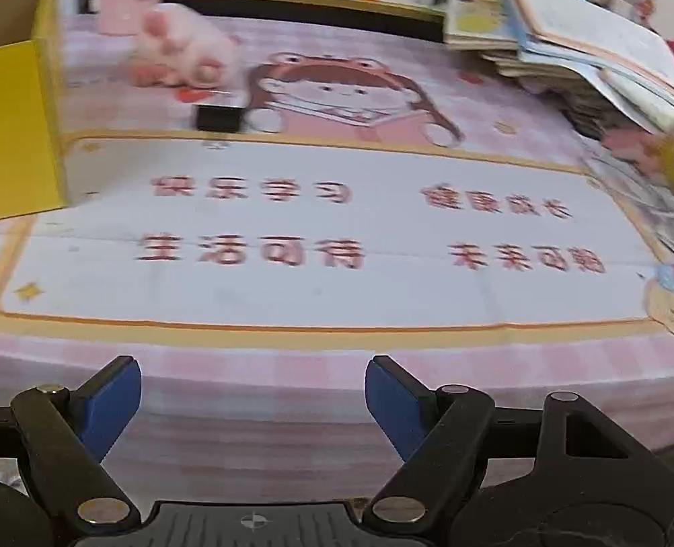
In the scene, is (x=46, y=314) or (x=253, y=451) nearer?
(x=46, y=314)

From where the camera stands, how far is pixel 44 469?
0.196 ft

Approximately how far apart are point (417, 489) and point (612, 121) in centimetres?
66.6

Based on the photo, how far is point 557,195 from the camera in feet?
1.402

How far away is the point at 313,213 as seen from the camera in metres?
0.339

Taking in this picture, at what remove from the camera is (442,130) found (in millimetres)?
473

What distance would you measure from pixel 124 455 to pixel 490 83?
596 millimetres

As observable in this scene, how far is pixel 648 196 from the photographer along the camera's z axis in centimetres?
46.7

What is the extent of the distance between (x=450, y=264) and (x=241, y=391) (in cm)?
16.3

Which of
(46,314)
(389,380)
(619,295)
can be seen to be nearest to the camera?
(389,380)

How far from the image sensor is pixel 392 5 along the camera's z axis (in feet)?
2.255

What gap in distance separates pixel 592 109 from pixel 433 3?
30.0cm

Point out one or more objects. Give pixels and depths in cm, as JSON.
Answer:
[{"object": "printed mat", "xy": [335, 236], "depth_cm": 32.7}, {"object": "small black clip", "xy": [220, 117], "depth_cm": 39.2}, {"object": "pink plush toy", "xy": [180, 57], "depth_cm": 41.9}]

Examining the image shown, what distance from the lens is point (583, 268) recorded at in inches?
13.98

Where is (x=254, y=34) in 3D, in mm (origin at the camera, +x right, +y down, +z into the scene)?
(-99, -312, 598)

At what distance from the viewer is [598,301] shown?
32.9 cm

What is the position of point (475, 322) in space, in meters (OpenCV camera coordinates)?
(0.083, 0.030, 0.294)

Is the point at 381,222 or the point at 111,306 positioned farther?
the point at 381,222
